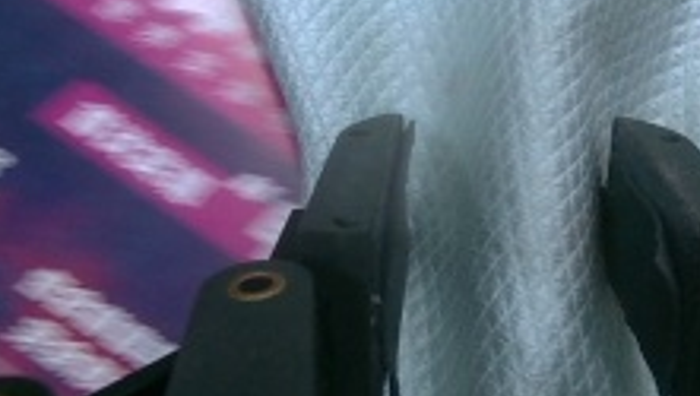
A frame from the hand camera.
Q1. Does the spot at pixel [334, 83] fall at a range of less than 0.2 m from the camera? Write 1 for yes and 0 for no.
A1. 1

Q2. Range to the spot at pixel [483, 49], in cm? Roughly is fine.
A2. 10 cm

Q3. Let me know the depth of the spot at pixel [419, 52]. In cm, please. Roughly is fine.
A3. 10 cm

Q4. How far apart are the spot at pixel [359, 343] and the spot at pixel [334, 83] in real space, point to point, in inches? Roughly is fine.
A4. 2 in

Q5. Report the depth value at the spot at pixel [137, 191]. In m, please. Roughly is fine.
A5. 0.12 m

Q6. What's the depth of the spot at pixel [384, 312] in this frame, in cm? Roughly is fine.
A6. 7 cm

